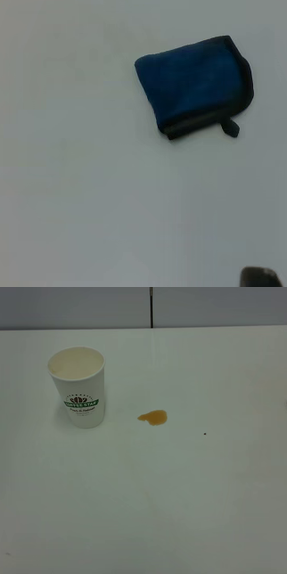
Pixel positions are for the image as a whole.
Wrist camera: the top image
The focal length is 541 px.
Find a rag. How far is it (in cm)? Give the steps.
Pixel: (195, 86)
Edge pixels: (151, 106), (252, 80)
Size in the image = √((252 − 151)² + (106 − 80)²) = 104 px
Actual size ≈ 11.4 cm
Depth = focal length × actual size ÷ size in the image = 541 × 11.4 ÷ 104 = 59.3 cm
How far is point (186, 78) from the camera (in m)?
0.577
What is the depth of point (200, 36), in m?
0.633
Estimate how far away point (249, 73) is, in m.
0.586
